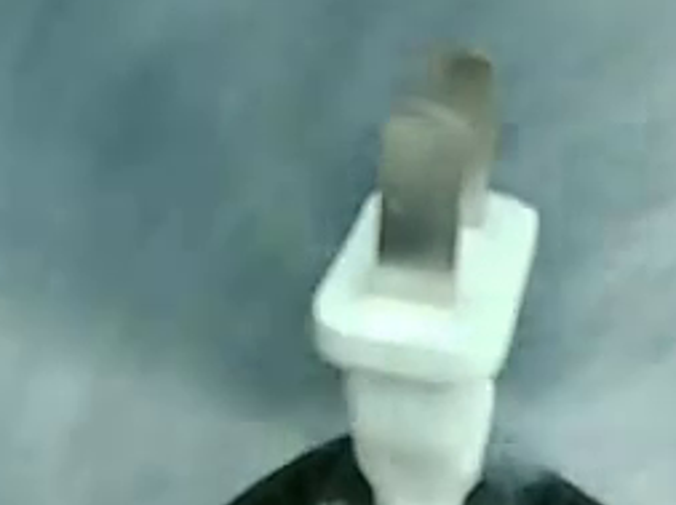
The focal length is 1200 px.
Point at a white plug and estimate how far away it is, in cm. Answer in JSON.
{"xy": [418, 297], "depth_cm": 9.3}
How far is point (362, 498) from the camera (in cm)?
11.4
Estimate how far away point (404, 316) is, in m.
0.09
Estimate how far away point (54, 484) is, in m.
0.13
